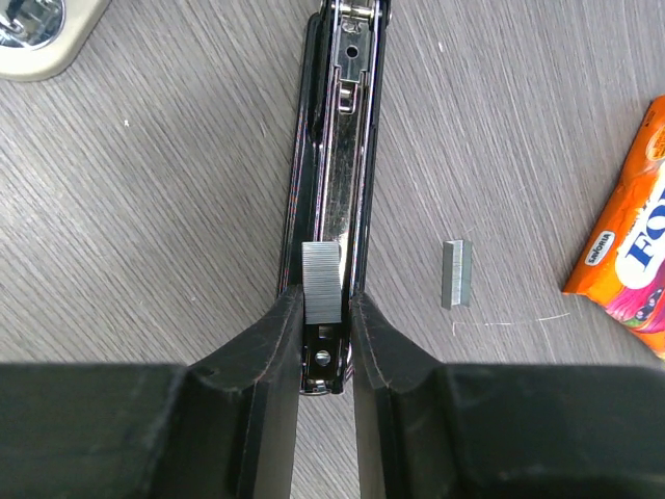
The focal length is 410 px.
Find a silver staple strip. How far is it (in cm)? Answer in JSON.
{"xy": [322, 285], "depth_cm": 14.1}
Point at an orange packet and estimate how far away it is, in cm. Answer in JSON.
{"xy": [619, 269], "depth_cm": 23.5}
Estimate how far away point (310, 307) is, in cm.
14.0
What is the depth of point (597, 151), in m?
0.25
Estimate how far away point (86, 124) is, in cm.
13.8
